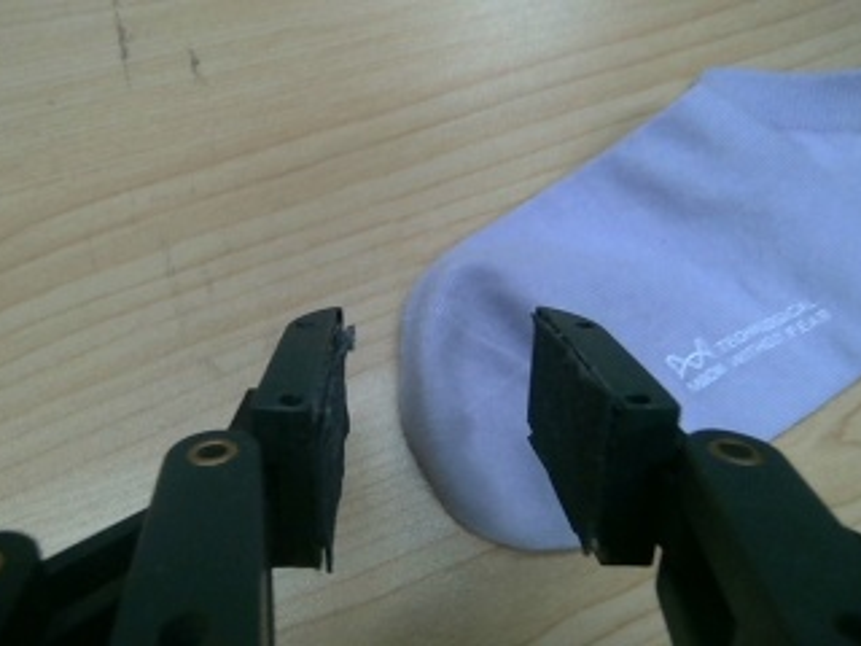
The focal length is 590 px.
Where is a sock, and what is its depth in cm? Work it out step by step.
Position in the image: (741, 238)
Opposite edges: (600, 156), (787, 426)
Apparent size = sqrt((787 - 600)^2 + (426 - 156)^2) = 328 px
Actual size ≈ 8.2 cm
Distance = focal length * actual size / apparent size = 590 * 8.2 / 328 = 14.8 cm
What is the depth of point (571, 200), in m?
0.158
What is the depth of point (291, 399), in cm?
7.6
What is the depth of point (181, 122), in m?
0.174
